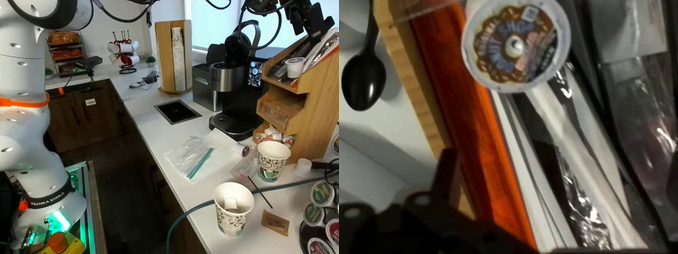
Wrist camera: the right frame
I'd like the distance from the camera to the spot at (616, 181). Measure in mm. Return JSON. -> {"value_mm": 226}
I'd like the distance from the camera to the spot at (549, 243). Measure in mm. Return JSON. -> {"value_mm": 246}
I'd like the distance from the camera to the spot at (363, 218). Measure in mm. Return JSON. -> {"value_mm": 103}
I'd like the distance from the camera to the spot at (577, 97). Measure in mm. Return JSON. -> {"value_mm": 219}
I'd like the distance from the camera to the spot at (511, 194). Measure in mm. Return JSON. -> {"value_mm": 240}
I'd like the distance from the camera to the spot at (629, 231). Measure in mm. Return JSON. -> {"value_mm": 226}
